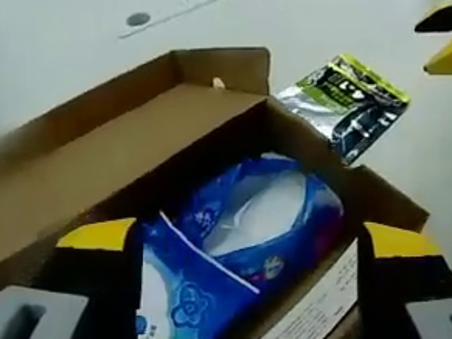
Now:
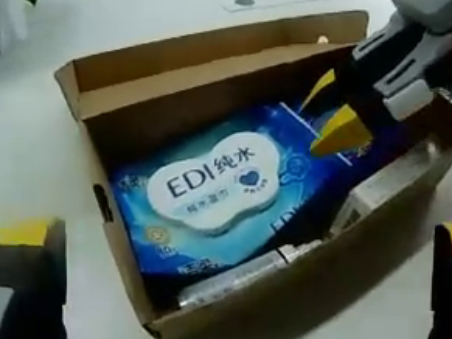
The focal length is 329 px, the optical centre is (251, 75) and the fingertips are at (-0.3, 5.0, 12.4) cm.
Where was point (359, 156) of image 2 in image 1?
[267, 278]
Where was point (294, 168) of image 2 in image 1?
[188, 304]
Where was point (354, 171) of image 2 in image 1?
[263, 302]
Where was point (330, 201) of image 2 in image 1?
out of view
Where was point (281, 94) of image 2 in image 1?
[161, 198]
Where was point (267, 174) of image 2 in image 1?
[156, 319]
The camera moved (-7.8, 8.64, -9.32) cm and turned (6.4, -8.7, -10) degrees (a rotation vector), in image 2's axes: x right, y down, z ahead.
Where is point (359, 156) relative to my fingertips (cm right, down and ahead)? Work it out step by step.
Match in image 1: (267, 278)
Lens distortion: too large to triangulate
Depth ≈ 25.9 cm
Right of the camera ≈ 9.0 cm
Down from the camera ≈ 6.8 cm
Offset = (right, down, depth) - fingertips = (9.0, 6.8, 25.9) - (-0.3, 5.0, 12.4) = (9.3, 1.8, 13.5) cm
Is that point where the fingertips would close? no
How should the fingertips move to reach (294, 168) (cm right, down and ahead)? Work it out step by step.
Match in image 1: (188, 304)
Lens distortion: too large to triangulate
Depth ≈ 25.2 cm
Right of the camera ≈ 3.4 cm
Down from the camera ≈ 7.4 cm
Offset = (right, down, depth) - fingertips = (3.4, 7.4, 25.2) - (-0.3, 5.0, 12.4) = (3.7, 2.4, 12.8) cm
Is that point where the fingertips would close? no
